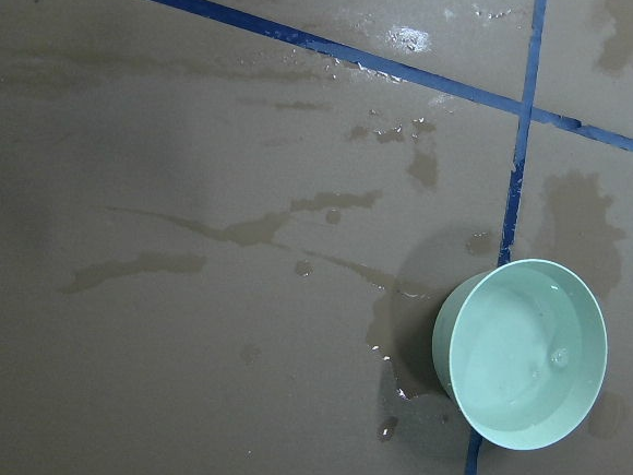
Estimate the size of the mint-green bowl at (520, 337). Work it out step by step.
Physical size: about 11.6 cm
Edges: (492, 270), (555, 442)
Size in pixels = sqrt((555 - 492)^2 + (442 - 270)^2) = 183 px
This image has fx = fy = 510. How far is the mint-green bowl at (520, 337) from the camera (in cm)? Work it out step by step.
Distance from the camera = focal length * physical size / size in pixels = 510 * 11.6 / 183 = 32.3 cm
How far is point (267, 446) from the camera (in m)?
0.308
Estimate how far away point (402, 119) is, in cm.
34.1
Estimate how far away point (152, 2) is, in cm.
29.1
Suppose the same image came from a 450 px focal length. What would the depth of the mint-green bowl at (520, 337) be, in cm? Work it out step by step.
Distance from the camera = focal length * physical size / size in pixels = 450 * 11.6 / 183 = 28.5 cm
